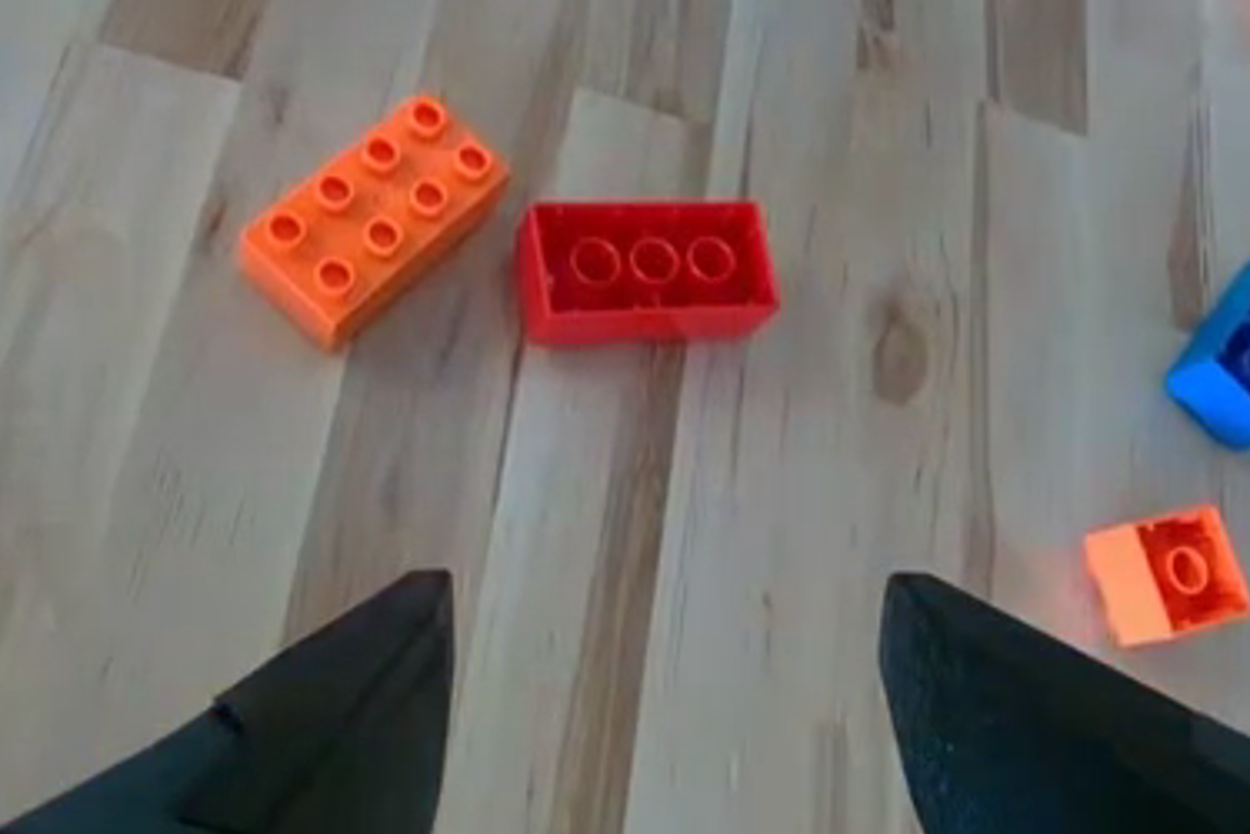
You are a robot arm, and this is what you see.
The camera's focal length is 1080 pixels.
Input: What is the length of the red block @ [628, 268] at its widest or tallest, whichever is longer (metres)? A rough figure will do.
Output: 0.07 m
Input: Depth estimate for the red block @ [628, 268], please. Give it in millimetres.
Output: 278 mm
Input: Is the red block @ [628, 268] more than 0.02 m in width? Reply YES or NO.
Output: YES
